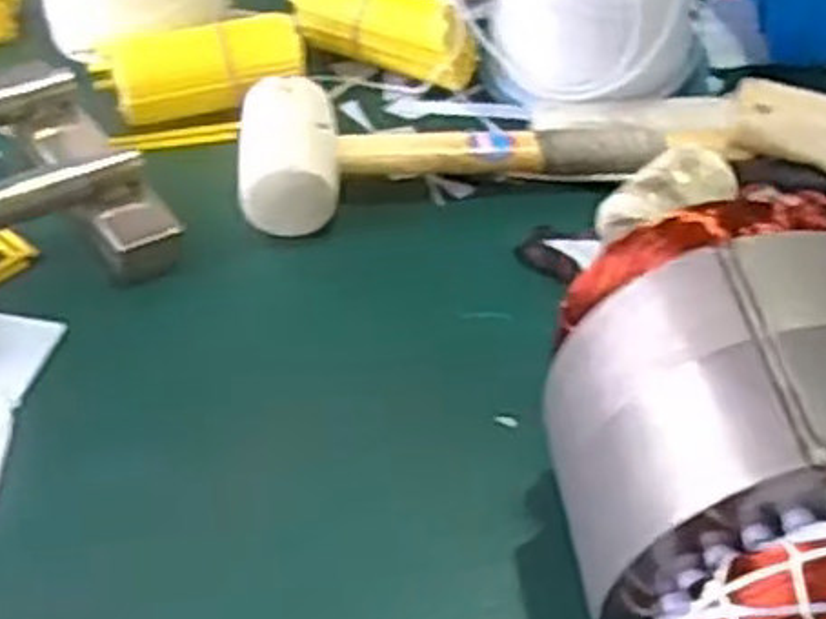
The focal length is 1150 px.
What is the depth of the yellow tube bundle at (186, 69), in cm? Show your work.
Edges: (95, 75), (303, 38)
True size: about 13.2 cm
Size in the image = sqrt((303 - 95)^2 + (75 - 38)^2) = 211 px
Depth = focal length * true size / size in the image = 1150 * 13.2 / 211 = 71.9 cm
